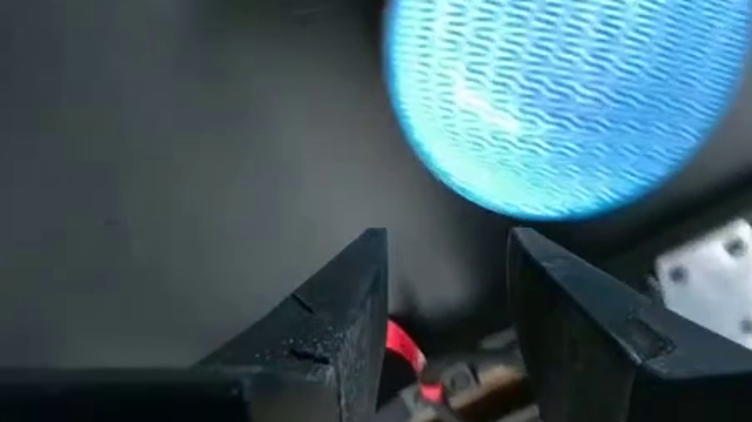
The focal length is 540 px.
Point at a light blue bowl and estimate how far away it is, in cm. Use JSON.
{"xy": [573, 7], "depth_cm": 16.6}
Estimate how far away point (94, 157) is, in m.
0.203
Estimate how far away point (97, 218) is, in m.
0.211
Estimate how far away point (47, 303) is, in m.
0.221
